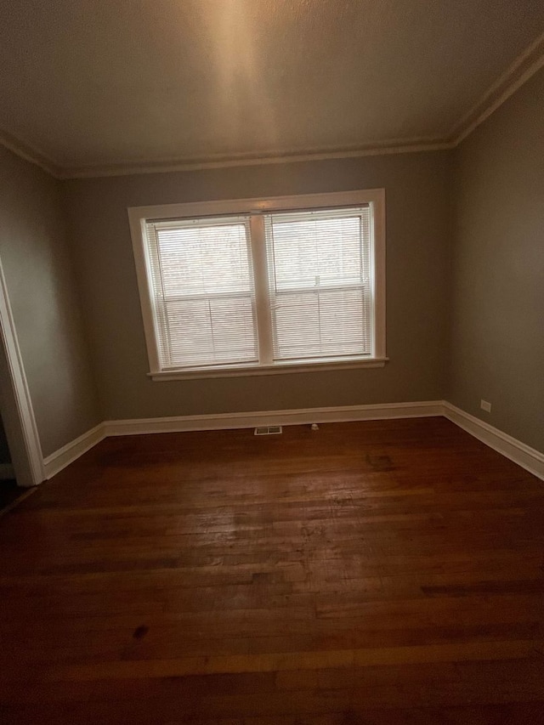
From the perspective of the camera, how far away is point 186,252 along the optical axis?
118 inches

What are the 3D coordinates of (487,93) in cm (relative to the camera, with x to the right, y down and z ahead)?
(154, -193, 215)

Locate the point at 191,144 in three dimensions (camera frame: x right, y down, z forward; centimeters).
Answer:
(-69, -188, 258)

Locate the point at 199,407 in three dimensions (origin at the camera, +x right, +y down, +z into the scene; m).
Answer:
(-0.79, 0.49, 3.25)

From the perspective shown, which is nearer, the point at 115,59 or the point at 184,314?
the point at 115,59

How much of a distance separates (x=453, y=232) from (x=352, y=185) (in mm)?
1076

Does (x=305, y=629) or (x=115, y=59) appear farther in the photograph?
(x=115, y=59)

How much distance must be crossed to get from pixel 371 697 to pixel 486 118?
3549 millimetres

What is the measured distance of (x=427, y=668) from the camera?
3.45 feet

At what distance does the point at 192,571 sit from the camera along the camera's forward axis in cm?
151

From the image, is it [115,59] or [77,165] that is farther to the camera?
[77,165]

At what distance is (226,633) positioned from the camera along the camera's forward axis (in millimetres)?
1208

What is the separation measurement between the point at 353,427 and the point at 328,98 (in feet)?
9.00

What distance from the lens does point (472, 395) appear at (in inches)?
110

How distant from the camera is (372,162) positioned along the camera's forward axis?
2.82 m

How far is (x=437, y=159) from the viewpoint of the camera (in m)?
2.82

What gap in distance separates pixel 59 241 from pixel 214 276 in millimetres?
1481

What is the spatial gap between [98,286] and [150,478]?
6.56 feet

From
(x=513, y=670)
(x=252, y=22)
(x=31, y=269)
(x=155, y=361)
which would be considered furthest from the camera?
(x=155, y=361)

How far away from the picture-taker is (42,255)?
8.70 ft

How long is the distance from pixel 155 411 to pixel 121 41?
9.30ft

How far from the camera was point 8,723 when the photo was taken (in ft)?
3.19

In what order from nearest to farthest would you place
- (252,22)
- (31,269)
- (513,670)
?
(513,670) < (252,22) < (31,269)
